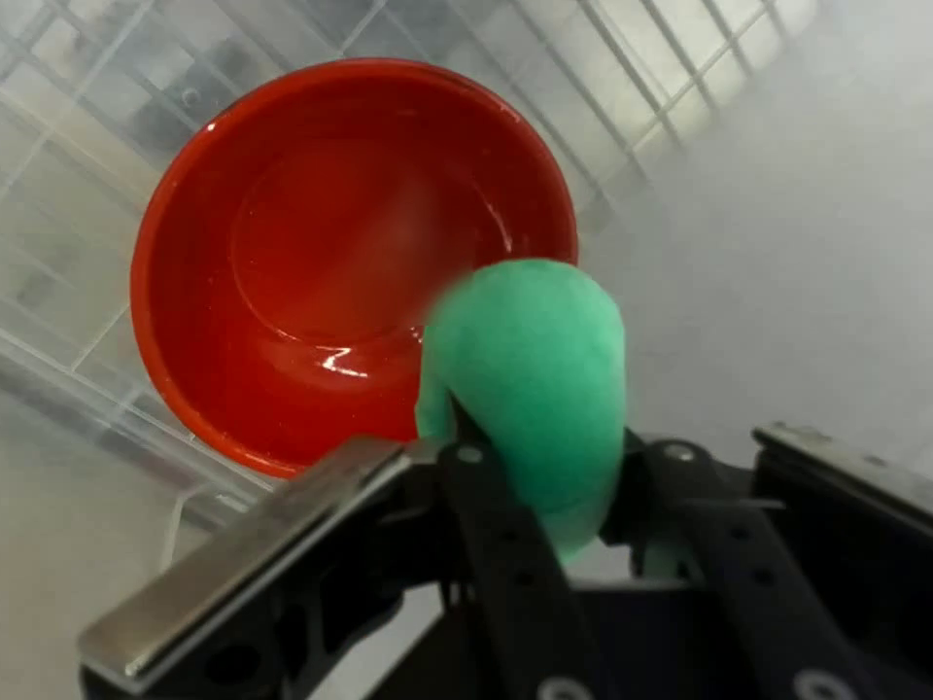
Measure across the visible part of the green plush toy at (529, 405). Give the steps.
Actual span ≈ 4.2 cm
Edges: (420, 393), (624, 416)
Apparent span = sqrt((624 - 420)^2 + (416 - 393)^2) = 205 px
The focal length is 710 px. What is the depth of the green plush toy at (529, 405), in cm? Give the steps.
Depth = focal length * actual span / apparent span = 710 * 4.2 / 205 = 14.5 cm
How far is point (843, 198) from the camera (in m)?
0.35
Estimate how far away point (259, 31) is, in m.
0.25
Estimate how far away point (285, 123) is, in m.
0.25
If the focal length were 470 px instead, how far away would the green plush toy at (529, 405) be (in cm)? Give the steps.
Depth = focal length * actual span / apparent span = 470 * 4.2 / 205 = 9.6 cm
